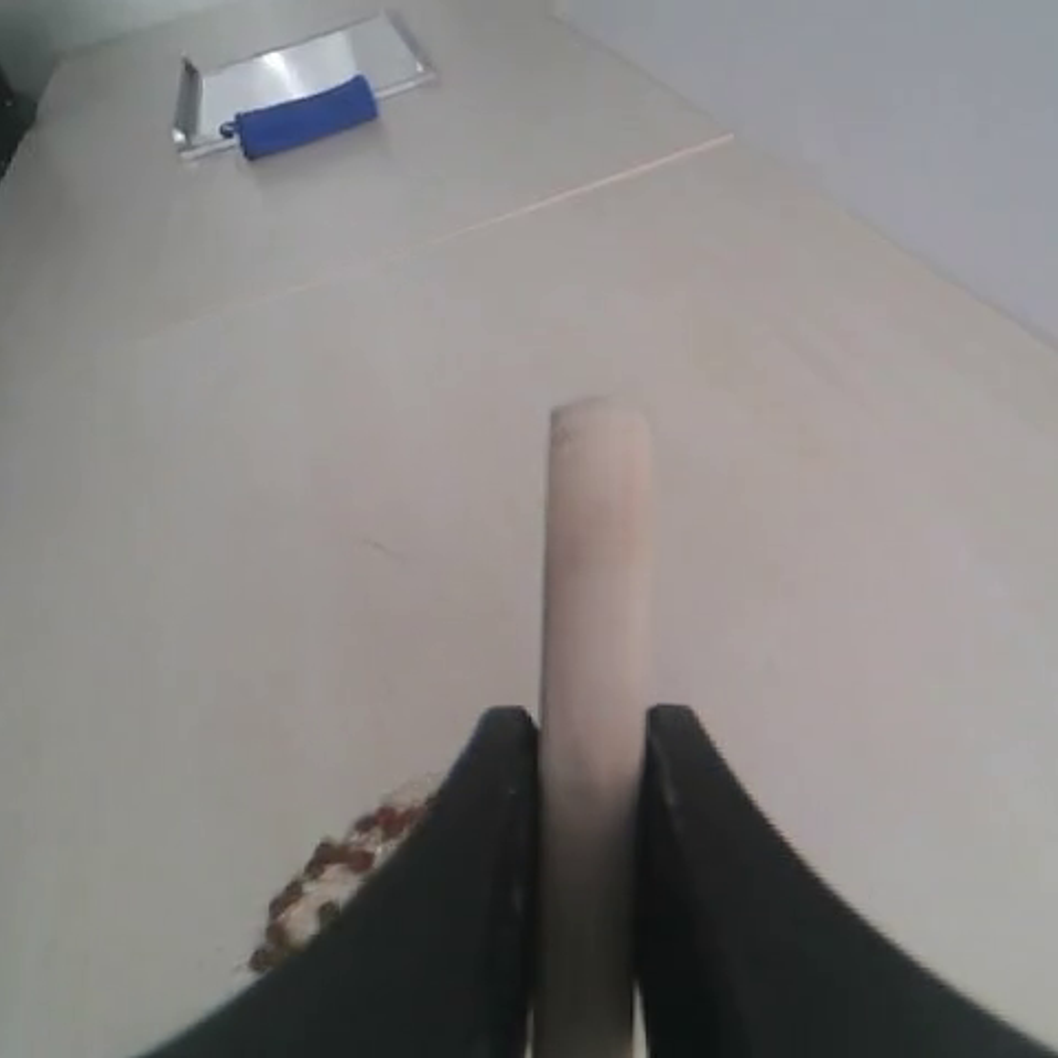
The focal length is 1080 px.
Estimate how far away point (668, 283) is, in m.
0.717
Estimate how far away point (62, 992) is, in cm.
39.6
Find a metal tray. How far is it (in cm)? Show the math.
Position in the image: (378, 49)
Edge pixels: (178, 110), (417, 50)
Span in pixels = sqrt((417 - 178)^2 + (110 - 50)^2) = 246 px
Physical span ≈ 30.2 cm
Distance from the camera = focal length * physical span / span in pixels = 1080 * 30.2 / 246 = 132.6 cm
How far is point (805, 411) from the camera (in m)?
0.569
